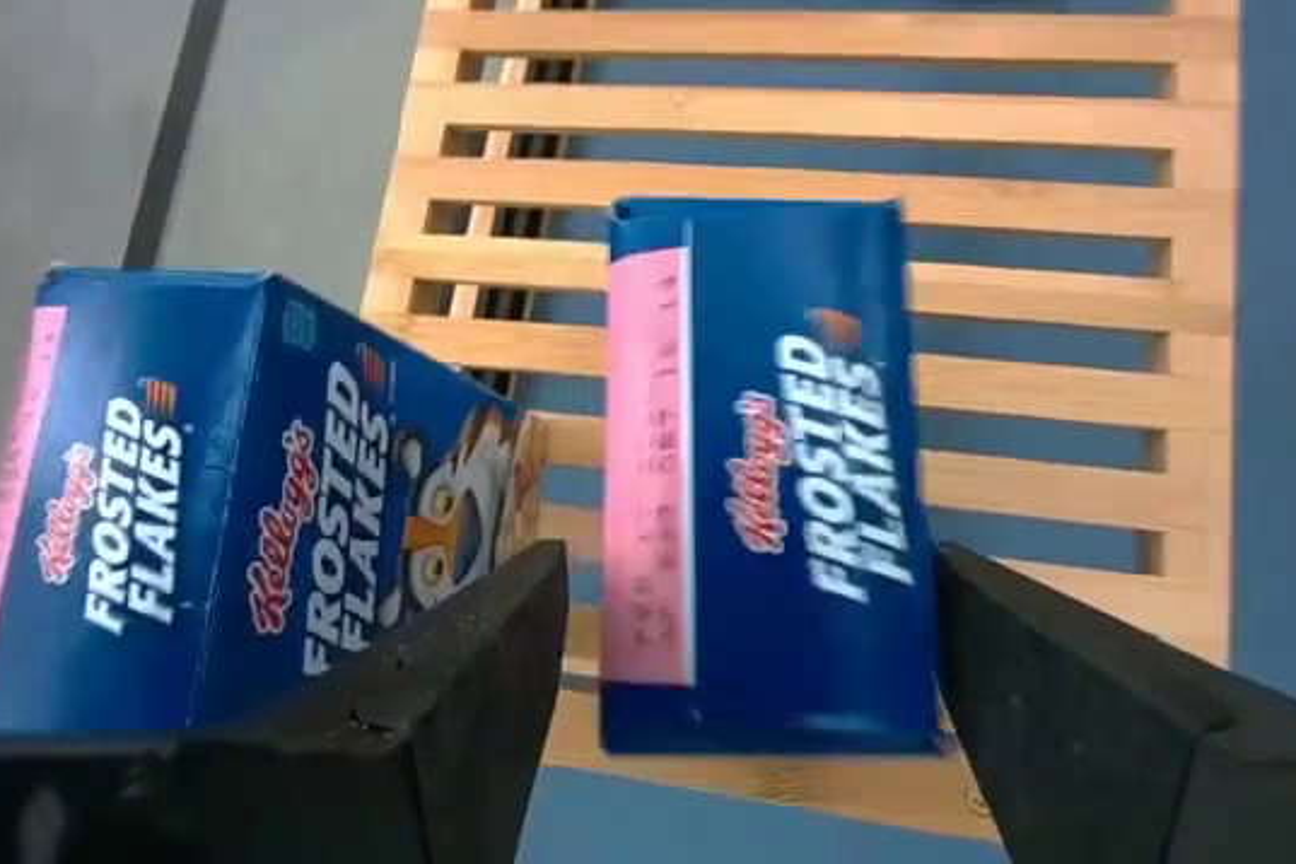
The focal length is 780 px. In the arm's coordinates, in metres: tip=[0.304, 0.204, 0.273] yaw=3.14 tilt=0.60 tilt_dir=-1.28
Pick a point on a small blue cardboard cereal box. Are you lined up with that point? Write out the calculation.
Small blue cardboard cereal box: pixel (269, 481)
Where the gripper would land if lowered straight down: (747, 573)
Error right in the picture ≈ -0.071 m
Error up in the picture ≈ 0.015 m
Picture right, in the arm's axes = (cos(yaw), sin(yaw)) = (cos(3.14), sin(3.14)) = (-1.000, 0.002)
Picture up, in the arm's axes = (-sin(yaw), cos(yaw)) = (-0.002, -1.000)
Move = error right × picture right + error up × picture up = -0.071 × (-1.000, 0.002) + 0.015 × (-0.002, -1.000) = (0.071, -0.015) m
Goal = tip + move = (0.304, 0.204) + (0.071, -0.015) = (0.375, 0.189) m
Distance to move = √(0.071² + (-0.015)²) = 0.073 m
Lined up (within 0.02 m)? 0.073 ≥ 0.02, so no
